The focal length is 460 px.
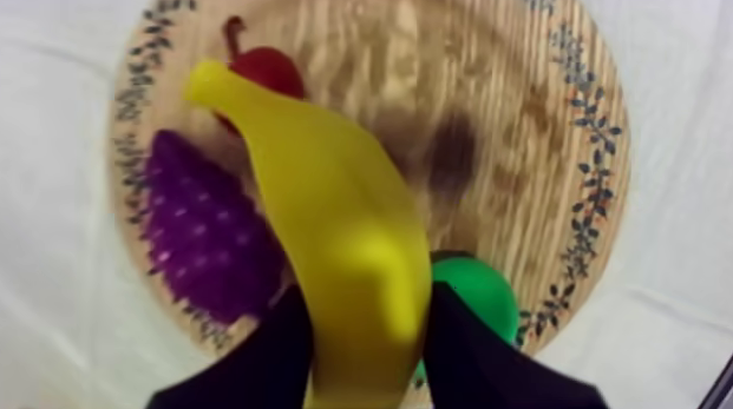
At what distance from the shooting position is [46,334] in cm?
31.9

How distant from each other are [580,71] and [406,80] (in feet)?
0.337

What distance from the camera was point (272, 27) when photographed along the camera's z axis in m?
0.247

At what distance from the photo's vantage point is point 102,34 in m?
0.252

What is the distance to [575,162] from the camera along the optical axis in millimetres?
251

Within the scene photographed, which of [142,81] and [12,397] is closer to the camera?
[142,81]

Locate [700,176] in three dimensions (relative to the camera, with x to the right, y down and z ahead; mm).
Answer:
(229, -20, 251)

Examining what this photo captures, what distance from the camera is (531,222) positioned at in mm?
265

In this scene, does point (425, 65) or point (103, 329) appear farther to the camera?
point (103, 329)

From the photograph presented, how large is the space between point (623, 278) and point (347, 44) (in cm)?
23.4

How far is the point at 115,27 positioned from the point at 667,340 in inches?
17.71

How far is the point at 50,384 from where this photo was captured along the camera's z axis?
1.103 ft

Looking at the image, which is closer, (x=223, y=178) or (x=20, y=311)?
(x=223, y=178)

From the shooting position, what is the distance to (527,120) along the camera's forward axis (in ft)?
0.833

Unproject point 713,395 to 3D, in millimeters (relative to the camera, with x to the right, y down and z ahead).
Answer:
(305, 166, 287)

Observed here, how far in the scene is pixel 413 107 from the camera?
25.7 centimetres

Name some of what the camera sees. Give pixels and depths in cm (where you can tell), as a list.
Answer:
- banana (329,212)
- board (531,118): 25.2 cm

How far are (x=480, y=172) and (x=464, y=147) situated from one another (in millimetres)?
18
